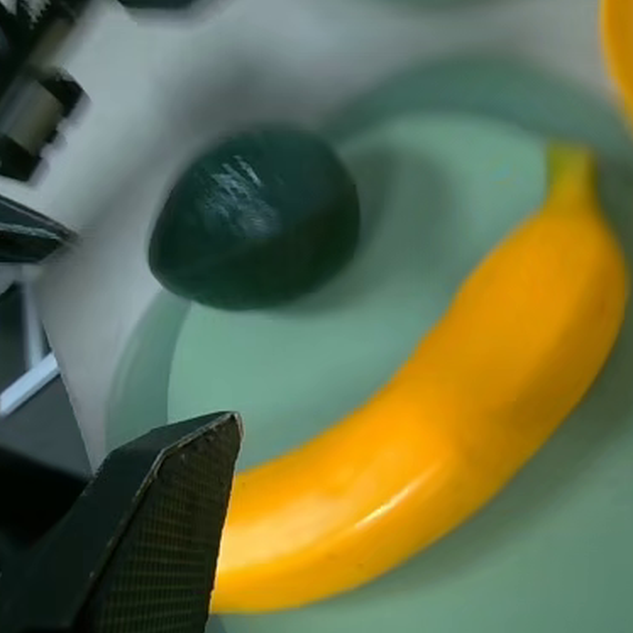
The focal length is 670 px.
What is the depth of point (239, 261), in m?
0.20
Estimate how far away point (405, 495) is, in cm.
14.8
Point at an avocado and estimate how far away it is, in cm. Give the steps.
Location: (256, 229)
Opposite edges: (163, 285), (343, 165)
Span in pixels = sqrt((343 - 163)**2 + (285 - 165)**2) = 216 px
True span ~ 6.6 cm
Distance from the camera = focal length * true span / span in pixels = 670 * 6.6 / 216 = 20.5 cm
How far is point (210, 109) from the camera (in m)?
0.28
